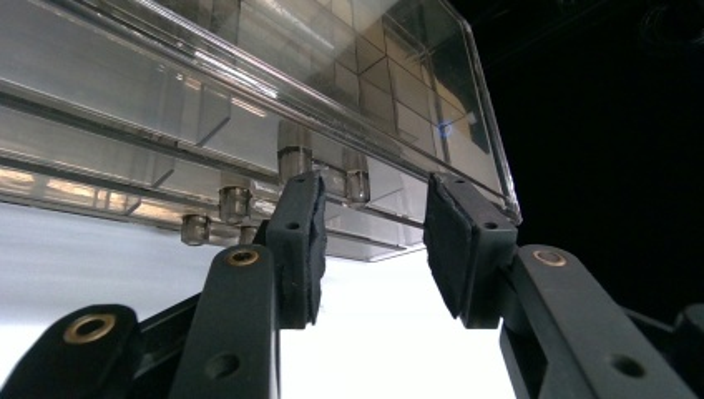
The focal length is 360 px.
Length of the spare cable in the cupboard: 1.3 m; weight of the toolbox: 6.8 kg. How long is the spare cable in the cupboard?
1.3 m
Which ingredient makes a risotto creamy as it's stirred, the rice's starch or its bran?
The rice's starch.
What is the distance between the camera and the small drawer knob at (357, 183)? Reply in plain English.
About 10.7 cm from the camera.
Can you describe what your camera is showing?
My two black gripper fingers are open in front of a clear plastic drawer unit with small clear knobs, above a bright white surface and with a dark background on the right.
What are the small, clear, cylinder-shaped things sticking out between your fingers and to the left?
They look like the knobs of the clear plastic drawers.
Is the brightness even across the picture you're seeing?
No, the white surface at the bottom is overexposed while the right side is almost black.
